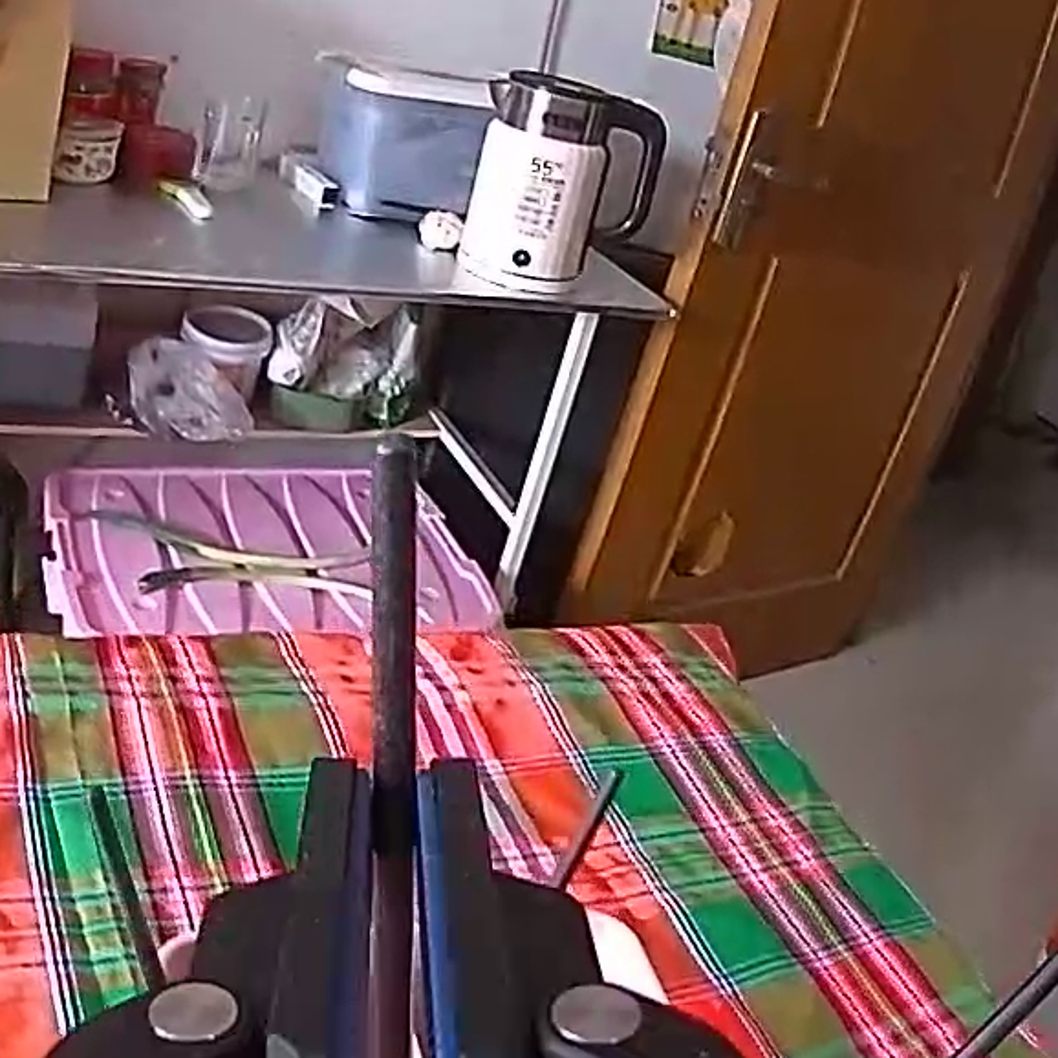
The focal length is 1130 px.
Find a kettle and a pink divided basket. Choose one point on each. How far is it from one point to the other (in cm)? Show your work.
Kettle: at (540, 172), depth ≈ 121.4 cm
Pink divided basket: at (286, 511), depth ≈ 151.1 cm
Gap across the image ≈ 49.1 cm
Depth gap = 151.1 - 121.4 = 29.7 cm
Total distance = sqrt(gap across the image^2 + depth gap^2) = sqrt(49.1^2 + 29.7^2) = 57.4 cm
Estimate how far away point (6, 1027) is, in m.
0.39
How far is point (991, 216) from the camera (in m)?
1.63
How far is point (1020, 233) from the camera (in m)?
1.71
